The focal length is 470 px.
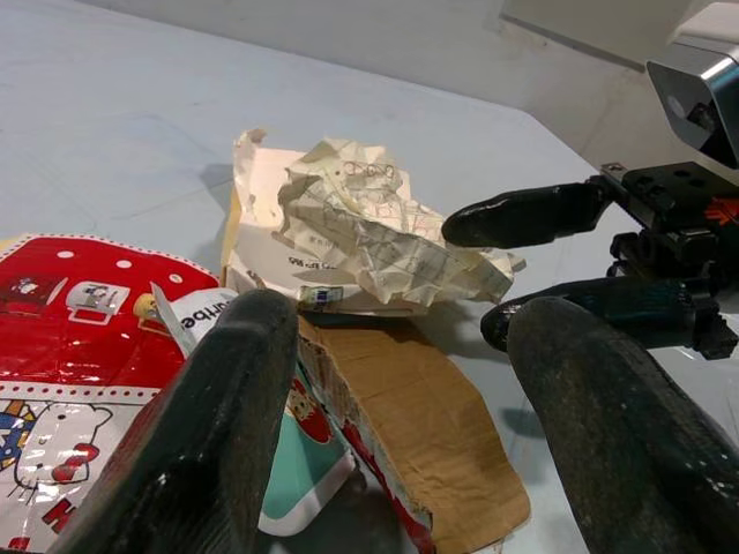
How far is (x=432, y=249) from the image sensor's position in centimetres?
20.4

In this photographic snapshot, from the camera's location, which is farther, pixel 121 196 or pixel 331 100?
pixel 331 100

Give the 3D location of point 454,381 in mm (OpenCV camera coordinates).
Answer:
(34, 45, 202)

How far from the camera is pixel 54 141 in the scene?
28.1 cm

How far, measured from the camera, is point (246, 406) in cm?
6.4

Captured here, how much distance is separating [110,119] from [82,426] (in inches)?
10.65

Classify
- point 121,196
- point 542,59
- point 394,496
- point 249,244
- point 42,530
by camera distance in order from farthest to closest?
point 542,59
point 121,196
point 249,244
point 394,496
point 42,530

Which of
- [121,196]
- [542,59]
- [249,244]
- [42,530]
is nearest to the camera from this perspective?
[42,530]

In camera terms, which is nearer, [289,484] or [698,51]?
[289,484]

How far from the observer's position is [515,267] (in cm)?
23.5

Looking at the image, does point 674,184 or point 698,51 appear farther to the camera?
point 674,184

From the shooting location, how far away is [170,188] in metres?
0.276

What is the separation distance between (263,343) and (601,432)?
0.052 metres

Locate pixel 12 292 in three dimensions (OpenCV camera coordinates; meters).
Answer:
(-0.120, 0.005, 0.155)

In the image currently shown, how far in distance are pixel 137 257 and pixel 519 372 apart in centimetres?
15.8

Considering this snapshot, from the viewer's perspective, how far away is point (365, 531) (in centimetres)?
14.8

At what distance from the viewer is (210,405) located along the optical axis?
61 mm

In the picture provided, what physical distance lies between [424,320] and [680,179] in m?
0.130

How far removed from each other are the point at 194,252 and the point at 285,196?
64mm

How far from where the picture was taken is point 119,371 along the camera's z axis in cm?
14.3

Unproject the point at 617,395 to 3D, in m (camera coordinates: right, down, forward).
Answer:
(0.034, 0.017, 0.066)

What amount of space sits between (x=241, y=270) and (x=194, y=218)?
8.0cm

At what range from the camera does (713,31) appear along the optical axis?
14.9 centimetres
